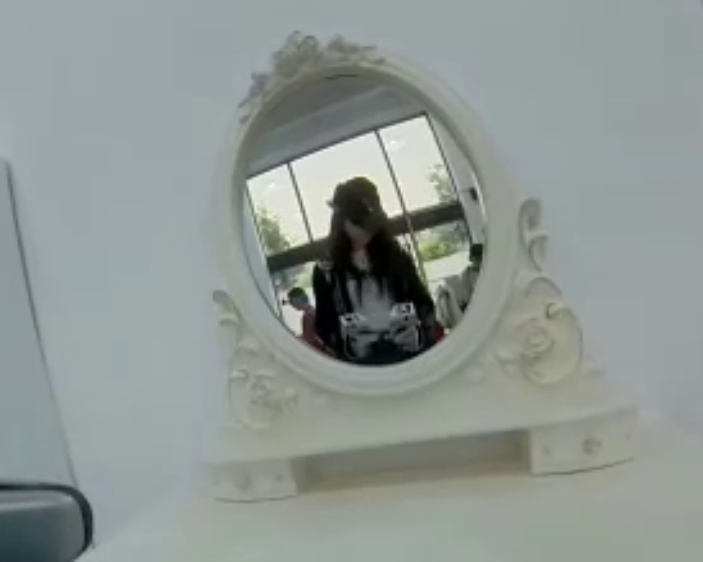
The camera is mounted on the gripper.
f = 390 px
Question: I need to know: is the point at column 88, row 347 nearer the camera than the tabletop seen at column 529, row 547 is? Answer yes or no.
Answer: no

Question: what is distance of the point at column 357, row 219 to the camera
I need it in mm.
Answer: roughly 762mm

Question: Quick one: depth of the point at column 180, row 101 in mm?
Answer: roughly 818mm

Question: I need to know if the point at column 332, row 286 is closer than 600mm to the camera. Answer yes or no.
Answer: no

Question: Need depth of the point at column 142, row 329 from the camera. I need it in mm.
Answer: roughly 802mm

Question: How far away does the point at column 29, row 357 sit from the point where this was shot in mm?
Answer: roughly 833mm

